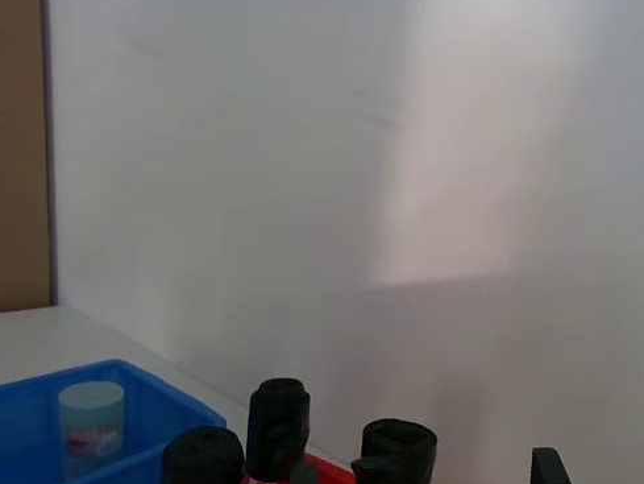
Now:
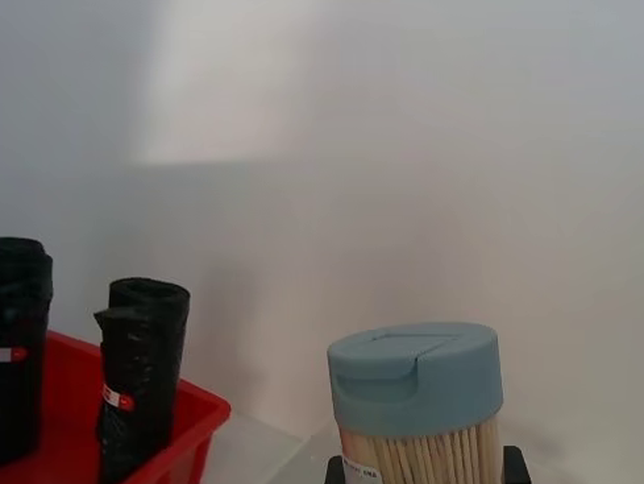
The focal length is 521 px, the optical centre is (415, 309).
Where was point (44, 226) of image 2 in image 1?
[293, 342]
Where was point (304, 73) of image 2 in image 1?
[536, 187]
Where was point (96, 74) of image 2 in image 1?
[339, 208]
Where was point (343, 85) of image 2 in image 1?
[579, 195]
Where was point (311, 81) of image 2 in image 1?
[544, 194]
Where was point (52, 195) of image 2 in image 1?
[300, 315]
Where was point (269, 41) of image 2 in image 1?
[498, 160]
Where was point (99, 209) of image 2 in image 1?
[339, 326]
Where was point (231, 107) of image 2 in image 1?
[460, 227]
